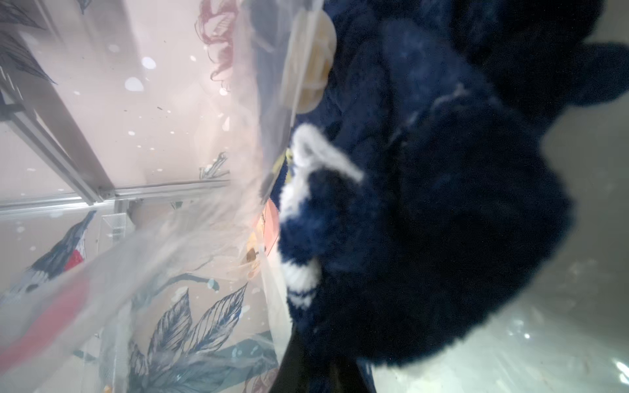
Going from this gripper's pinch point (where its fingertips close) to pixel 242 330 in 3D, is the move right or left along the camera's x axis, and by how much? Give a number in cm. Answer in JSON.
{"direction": "left", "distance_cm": 20.7}

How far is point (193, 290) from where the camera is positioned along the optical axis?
0.634 metres

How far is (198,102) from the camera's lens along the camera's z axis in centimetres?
52.9

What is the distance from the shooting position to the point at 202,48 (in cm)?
43.7

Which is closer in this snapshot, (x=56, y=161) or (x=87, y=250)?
(x=56, y=161)

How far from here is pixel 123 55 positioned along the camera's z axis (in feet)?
1.347

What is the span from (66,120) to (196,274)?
1.477 ft

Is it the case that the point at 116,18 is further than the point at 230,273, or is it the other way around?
the point at 230,273

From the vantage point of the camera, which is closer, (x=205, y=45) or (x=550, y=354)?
(x=550, y=354)

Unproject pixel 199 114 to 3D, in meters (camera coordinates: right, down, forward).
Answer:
(-0.292, -0.188, 0.553)

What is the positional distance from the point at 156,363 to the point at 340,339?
70.6 centimetres

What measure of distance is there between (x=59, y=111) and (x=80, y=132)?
56mm

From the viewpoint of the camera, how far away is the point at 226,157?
701 millimetres

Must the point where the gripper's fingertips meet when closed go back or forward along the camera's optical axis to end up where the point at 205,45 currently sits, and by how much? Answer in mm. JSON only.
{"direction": "forward", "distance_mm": 340}

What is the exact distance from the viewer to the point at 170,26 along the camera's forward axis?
396 millimetres

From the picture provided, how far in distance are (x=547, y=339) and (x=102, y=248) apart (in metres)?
0.861

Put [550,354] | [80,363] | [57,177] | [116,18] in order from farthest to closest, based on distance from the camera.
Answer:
[57,177] > [80,363] > [116,18] > [550,354]

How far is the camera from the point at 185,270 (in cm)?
65.0

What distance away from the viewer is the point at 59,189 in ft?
1.947

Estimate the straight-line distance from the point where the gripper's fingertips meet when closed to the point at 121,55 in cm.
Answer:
56.4

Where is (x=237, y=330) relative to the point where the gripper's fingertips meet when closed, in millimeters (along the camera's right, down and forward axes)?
(-221, 306, 524)

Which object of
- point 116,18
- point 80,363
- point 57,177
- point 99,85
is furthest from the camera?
point 57,177

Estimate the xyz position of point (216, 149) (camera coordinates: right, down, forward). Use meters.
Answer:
(-0.298, -0.127, 0.663)

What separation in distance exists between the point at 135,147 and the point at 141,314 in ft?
1.342

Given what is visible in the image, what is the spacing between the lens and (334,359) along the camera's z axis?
6.8 cm

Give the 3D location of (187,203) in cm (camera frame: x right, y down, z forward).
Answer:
(-42.7, 2.8, 73.5)
